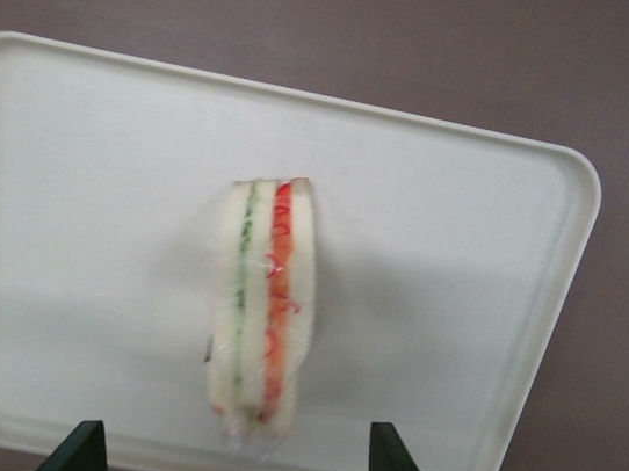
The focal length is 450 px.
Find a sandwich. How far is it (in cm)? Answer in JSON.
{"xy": [261, 308], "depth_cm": 22.0}
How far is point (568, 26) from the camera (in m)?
0.249
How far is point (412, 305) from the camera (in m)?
0.292
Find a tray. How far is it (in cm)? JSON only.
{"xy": [74, 231], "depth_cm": 28.5}
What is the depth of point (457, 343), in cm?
29.8
